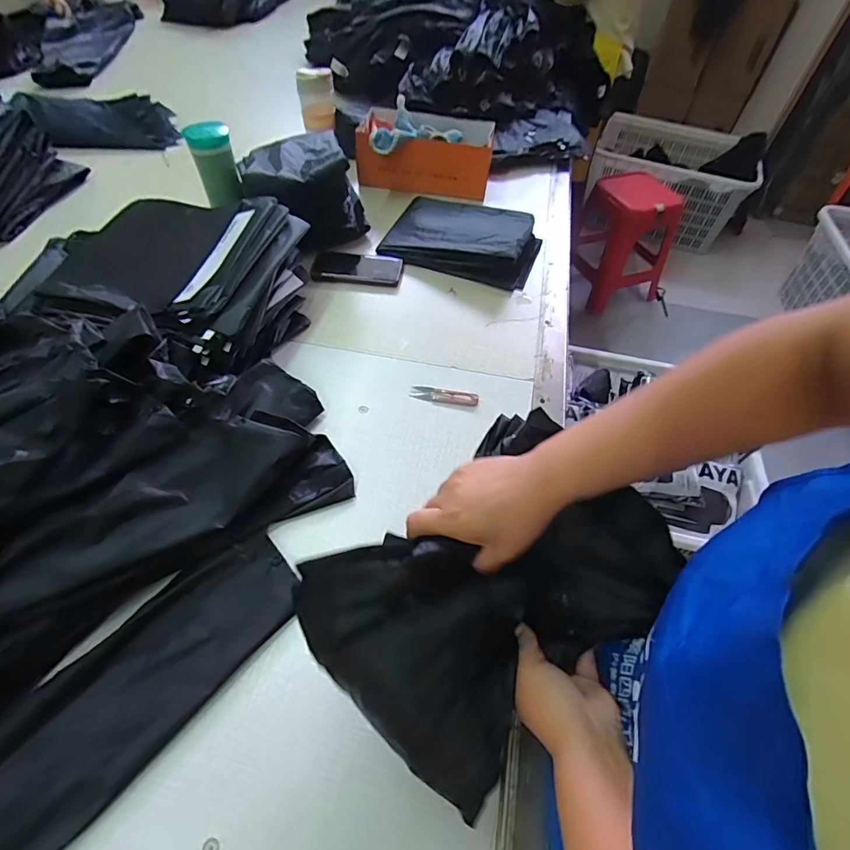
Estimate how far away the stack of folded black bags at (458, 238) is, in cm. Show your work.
Opposite edges: (394, 222), (534, 261)
Real size ≈ 29.7 cm
Size in pixels = √((534 − 394)² + (261 − 222)²) = 145 px
Focal length ≈ 450 px
Depth = focal length × real size / size in pixels = 450 × 29.7 / 145 = 92.2 cm
